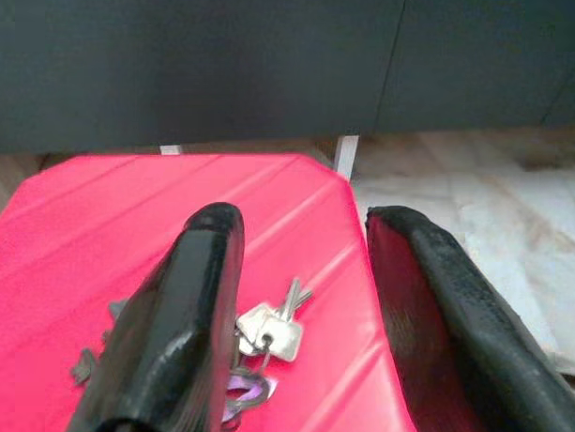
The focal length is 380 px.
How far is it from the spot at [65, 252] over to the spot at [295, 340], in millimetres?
152

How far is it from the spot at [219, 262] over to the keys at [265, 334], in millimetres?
132

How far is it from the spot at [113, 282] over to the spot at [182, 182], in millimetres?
93

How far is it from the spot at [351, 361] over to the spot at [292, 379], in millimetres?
31

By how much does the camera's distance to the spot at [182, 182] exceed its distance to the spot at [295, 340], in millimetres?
91

